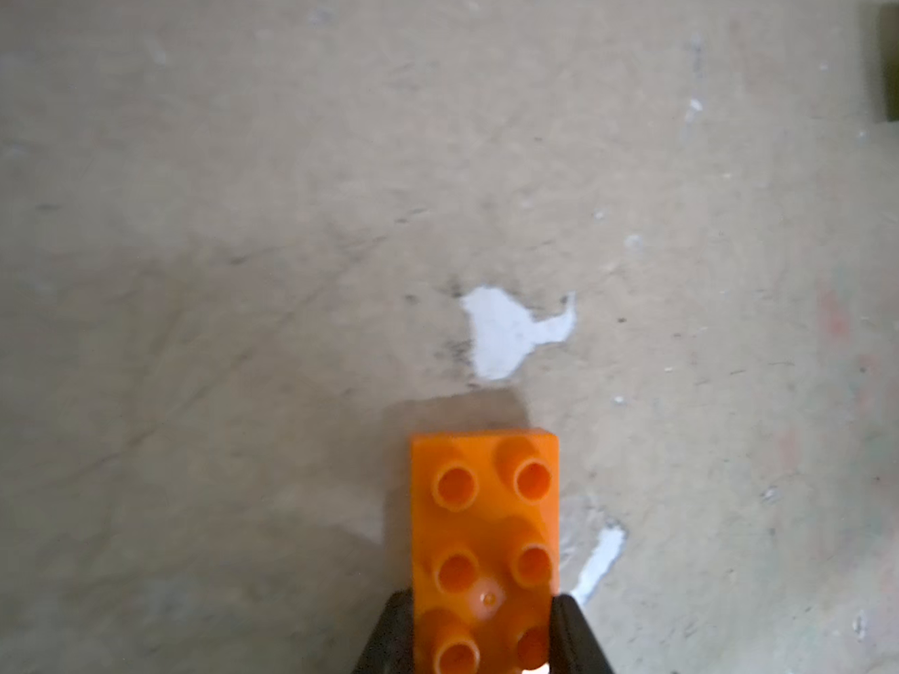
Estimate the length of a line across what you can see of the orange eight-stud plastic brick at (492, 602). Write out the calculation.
Actual size ≈ 2.7 cm
Edges: (414, 602), (550, 602)
Apparent size = 550 - 414 = 136 px
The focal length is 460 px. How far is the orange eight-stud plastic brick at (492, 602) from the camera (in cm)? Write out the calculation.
Depth = focal length * actual size / apparent size = 460 * 2.7 / 136 = 9.1 cm
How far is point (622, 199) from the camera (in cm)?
12.0
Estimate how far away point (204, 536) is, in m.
0.085
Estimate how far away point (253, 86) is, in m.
0.087
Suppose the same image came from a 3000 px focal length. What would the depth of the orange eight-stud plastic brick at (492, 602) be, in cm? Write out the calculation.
Depth = focal length * actual size / apparent size = 3000 * 2.7 / 136 = 59.6 cm
